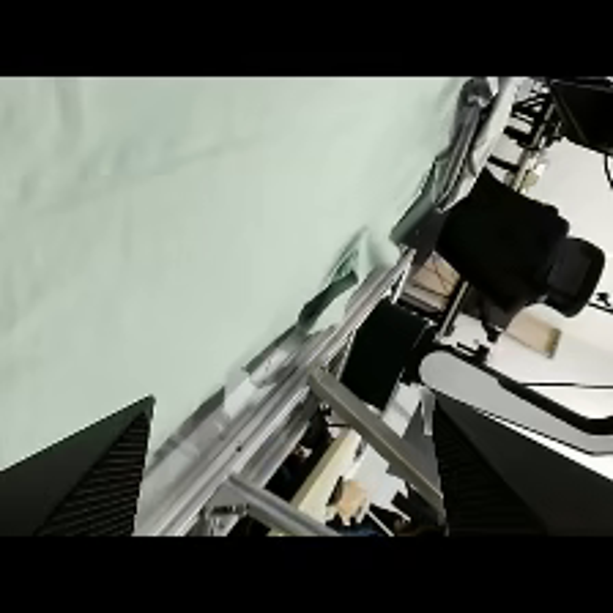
farther from lens, point [305, 239] or point [58, 214] = point [305, 239]
lens-to-point [228, 113] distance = 32.0 cm
depth at point [171, 491] = 54.7 cm
depth of point [370, 105] = 50.9 cm
point [250, 491] or point [348, 151] farther away = point [250, 491]
range point [348, 151] to point [171, 491] = 31.3 cm
